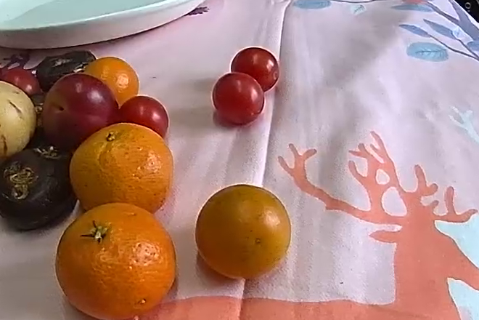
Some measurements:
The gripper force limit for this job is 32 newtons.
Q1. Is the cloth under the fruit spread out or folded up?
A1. Spread out

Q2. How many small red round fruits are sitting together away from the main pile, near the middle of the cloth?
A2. There are two of them.

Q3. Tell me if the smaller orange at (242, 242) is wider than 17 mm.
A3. yes

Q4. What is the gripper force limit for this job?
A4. The gripper force limit is 32 newtons.

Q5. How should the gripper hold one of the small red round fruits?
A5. Gently, without squeezing hard

